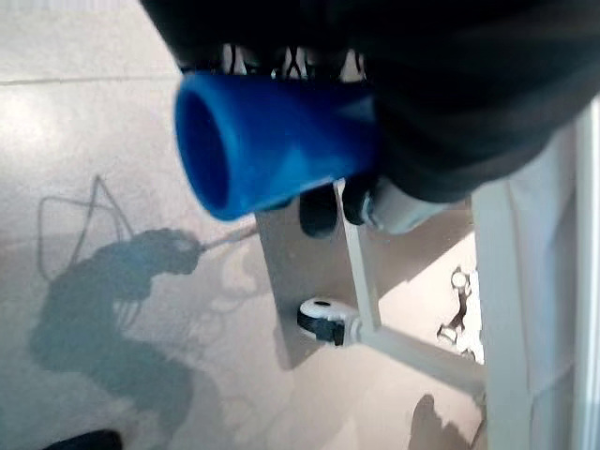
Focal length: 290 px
Which is closer to the camera if you compare the surface at (170, 80) and the surface at (322, 103)?
Answer:
surface at (322, 103)
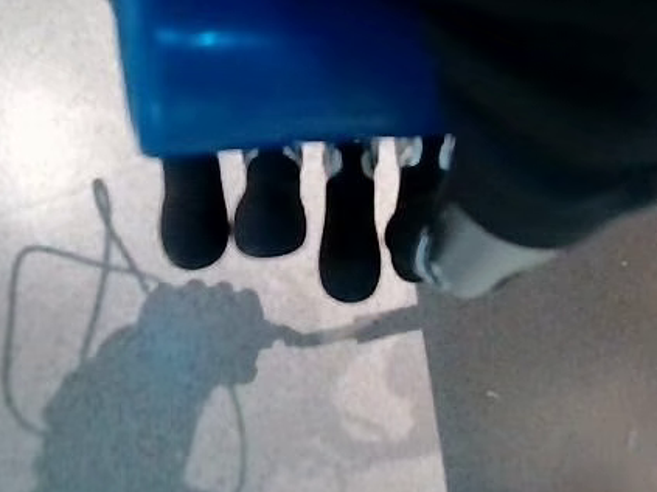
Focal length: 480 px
Which is closer to the camera if you compare the surface at (389, 69) and the surface at (370, 398)?
Answer:
surface at (389, 69)
